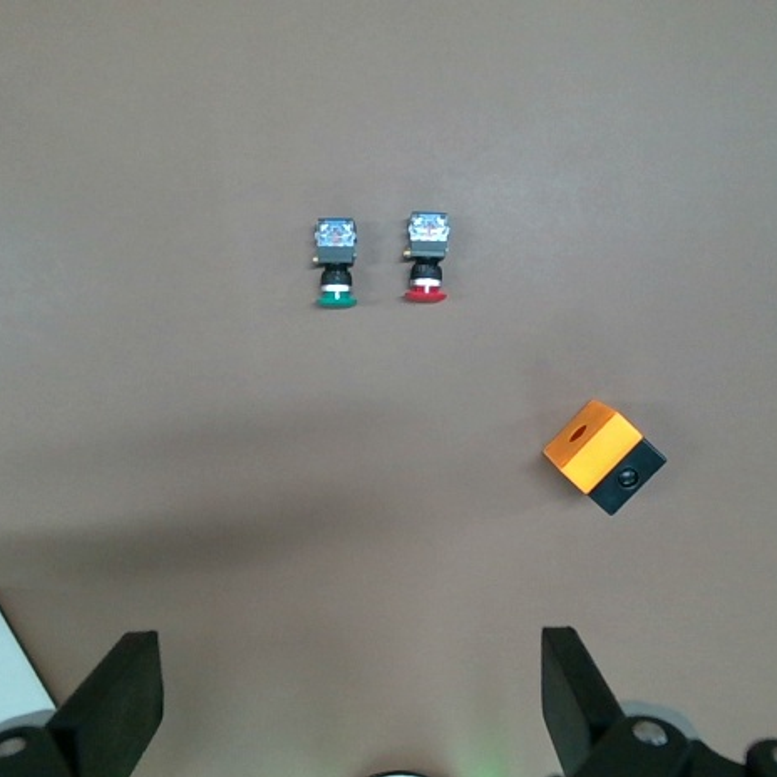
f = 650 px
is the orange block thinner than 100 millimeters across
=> yes
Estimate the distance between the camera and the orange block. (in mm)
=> ~566 millimeters
